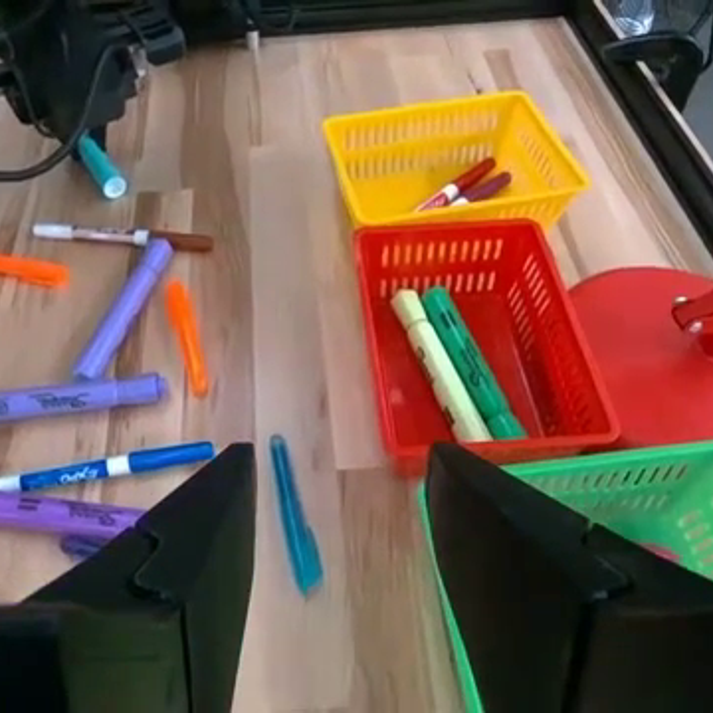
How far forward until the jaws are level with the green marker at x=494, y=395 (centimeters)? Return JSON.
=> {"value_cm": 23}
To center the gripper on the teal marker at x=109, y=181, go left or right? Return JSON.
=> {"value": "left"}
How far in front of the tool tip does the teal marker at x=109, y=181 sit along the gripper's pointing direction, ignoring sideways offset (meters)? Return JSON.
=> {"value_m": 0.41}
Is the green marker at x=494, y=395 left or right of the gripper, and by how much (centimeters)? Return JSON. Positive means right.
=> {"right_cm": 11}
